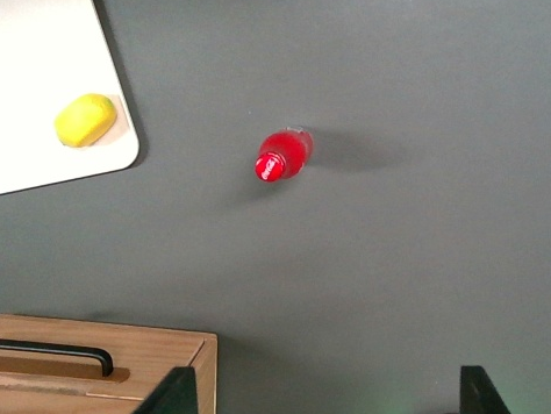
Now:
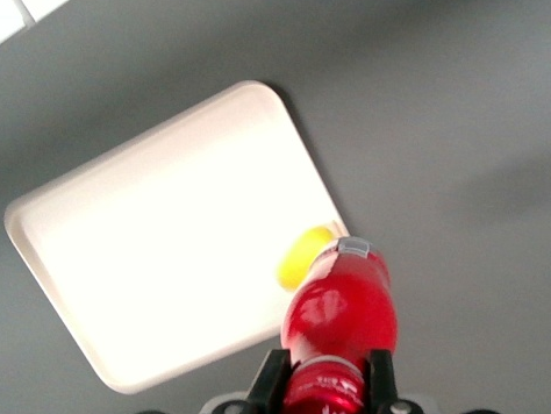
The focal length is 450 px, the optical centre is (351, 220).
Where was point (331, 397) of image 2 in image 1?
moved
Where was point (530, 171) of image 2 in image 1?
[274, 90]
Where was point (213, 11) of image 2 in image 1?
out of view
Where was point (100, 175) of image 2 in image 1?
out of view
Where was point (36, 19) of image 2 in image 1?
out of view
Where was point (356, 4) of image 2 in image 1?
out of view
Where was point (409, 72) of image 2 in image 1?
out of view
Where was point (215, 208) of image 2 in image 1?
[7, 52]
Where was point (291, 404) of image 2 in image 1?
moved
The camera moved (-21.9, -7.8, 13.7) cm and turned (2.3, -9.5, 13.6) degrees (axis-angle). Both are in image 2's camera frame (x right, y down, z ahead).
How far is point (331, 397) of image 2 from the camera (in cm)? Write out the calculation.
Same point in image 1: it moved, so can't triangulate
Depth ≈ 11.7 cm
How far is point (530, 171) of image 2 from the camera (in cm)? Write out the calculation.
Same point in image 1: (274, 90)
Lens distortion: small
Corrected for the turn = (274, 90) rotated by (-2.3, 9.5, -13.6) degrees = (324, 124)
Shift in x = 324 - 530 = -206 px
Pixels from centre = 324 - 351 = -27 px
Depth = (focal length × move right - pixels from centre × move ahead) / shift = (450 × (-21.9) - (-27) × 13.7) / (-206) = (-9855 - (-369.9)) / (-206) = -9485.1 / (-206) = 46.0 cm
